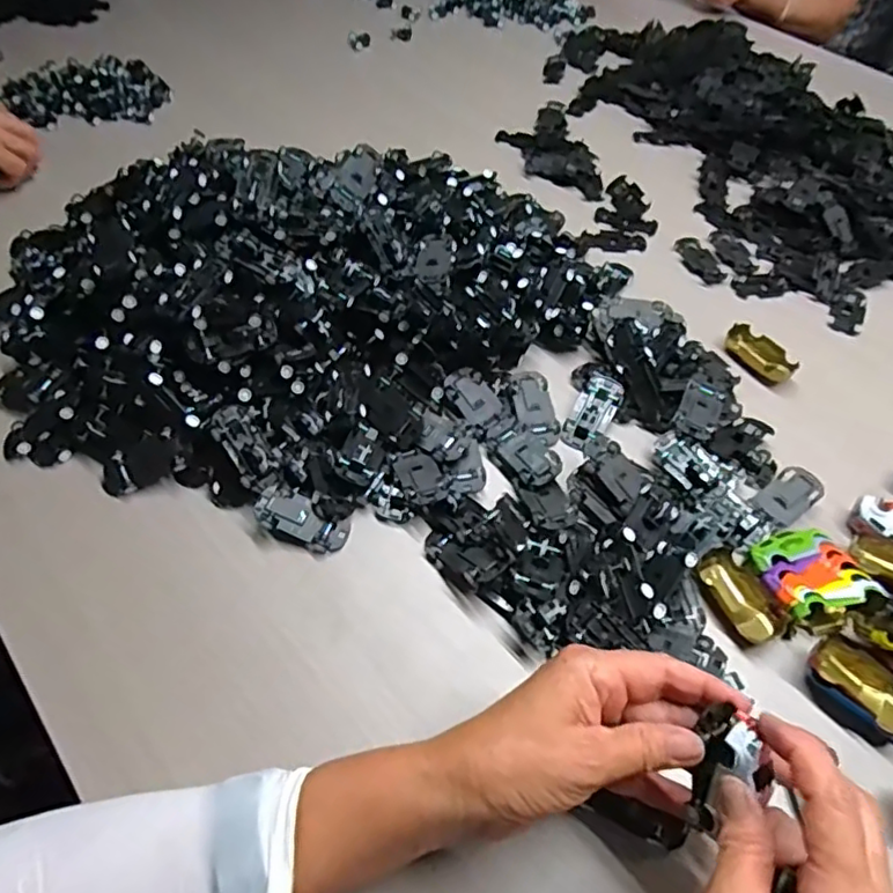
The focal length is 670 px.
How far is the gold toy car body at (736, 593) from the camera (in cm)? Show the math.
Edges: (706, 555), (771, 641)
Real span ≈ 7.1 cm
Apparent span = √((771 - 706)² + (641 - 555)²) = 108 px
Depth = focal length · real span / apparent span = 670 · 7.1 / 108 = 44.0 cm
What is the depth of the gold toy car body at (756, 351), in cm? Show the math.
Edges: (728, 330), (791, 378)
Real span ≈ 6.8 cm
Apparent span = √((791 - 728)² + (378 - 330)²) = 79 px
Depth = focal length · real span / apparent span = 670 · 6.8 / 79 = 57.7 cm
